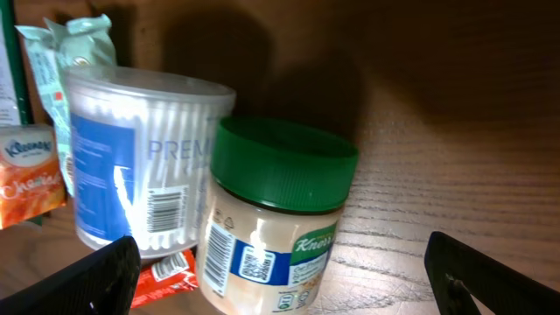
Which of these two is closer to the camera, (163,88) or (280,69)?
(163,88)

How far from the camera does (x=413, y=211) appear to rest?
0.151m

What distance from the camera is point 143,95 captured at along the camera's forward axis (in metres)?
0.113

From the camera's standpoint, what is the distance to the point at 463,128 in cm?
13.5

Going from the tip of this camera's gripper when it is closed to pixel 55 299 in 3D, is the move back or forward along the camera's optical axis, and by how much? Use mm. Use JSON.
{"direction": "back", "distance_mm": 34}

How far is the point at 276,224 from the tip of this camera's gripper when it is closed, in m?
0.016

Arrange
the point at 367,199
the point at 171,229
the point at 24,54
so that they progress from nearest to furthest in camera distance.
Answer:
the point at 171,229
the point at 367,199
the point at 24,54

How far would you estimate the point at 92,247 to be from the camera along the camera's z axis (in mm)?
136

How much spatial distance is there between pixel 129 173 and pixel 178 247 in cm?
4.7

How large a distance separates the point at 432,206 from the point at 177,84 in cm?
14.4

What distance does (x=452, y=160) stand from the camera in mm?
139

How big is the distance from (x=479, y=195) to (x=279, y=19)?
0.452ft

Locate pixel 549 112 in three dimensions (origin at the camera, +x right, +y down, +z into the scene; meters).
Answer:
(0.118, -0.019, 0.122)

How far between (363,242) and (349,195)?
0.029 metres

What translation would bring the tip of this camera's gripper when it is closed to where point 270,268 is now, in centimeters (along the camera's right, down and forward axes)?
(-0.2, 1.0, 1.9)

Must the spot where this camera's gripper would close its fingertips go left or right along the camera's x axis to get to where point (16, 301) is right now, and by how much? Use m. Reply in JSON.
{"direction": "left", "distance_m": 0.053}

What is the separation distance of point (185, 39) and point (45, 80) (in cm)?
10.7

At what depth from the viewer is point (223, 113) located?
5.42 inches

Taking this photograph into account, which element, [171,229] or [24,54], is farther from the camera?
[24,54]

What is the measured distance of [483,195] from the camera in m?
0.137

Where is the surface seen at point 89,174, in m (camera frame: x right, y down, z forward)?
(-0.083, 0.008, 0.124)

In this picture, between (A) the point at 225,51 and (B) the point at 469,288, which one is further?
(A) the point at 225,51

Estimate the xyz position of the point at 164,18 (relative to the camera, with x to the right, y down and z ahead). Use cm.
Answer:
(-7.4, -9.0, 18.4)

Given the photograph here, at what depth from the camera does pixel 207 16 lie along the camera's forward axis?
172 millimetres

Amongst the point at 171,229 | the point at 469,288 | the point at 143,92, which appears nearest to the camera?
the point at 469,288

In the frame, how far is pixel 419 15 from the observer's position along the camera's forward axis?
0.133 m

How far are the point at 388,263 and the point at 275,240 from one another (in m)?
0.087
